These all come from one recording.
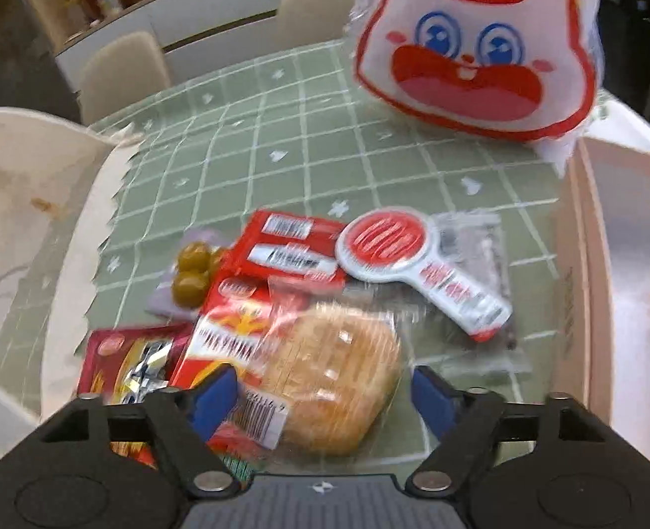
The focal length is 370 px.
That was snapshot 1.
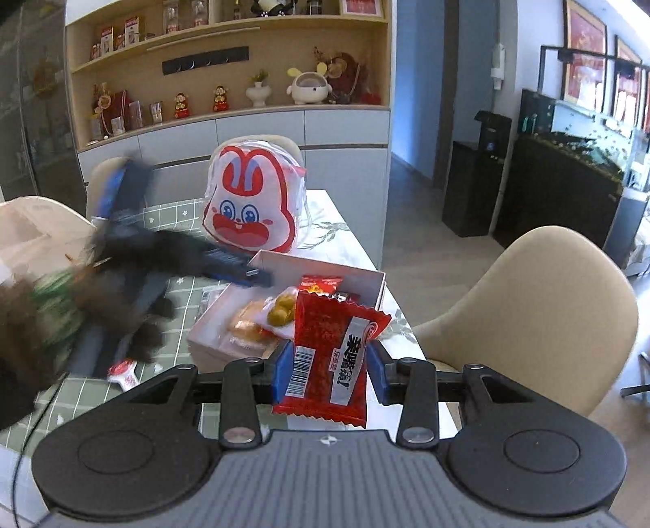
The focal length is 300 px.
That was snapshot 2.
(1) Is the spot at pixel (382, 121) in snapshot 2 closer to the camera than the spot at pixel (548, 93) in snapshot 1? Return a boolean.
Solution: False
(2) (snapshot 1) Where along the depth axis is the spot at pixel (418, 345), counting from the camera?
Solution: 7.5in
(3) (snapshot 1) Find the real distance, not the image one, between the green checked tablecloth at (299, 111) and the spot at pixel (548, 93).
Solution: 10.2in
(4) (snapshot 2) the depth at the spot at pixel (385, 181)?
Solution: 62.2in
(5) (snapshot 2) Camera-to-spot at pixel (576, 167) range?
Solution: 50.0in
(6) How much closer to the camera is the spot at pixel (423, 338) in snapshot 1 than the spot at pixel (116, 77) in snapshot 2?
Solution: 37.6in
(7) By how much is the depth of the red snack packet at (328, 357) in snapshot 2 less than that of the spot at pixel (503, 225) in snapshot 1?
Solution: 3.9in
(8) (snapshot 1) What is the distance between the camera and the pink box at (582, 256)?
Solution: 5.8in
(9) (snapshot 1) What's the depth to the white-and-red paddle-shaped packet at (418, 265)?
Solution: 8.1in
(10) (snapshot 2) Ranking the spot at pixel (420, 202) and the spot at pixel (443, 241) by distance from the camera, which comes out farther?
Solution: The spot at pixel (420, 202)
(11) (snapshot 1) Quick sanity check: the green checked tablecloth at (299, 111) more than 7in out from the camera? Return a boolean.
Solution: True
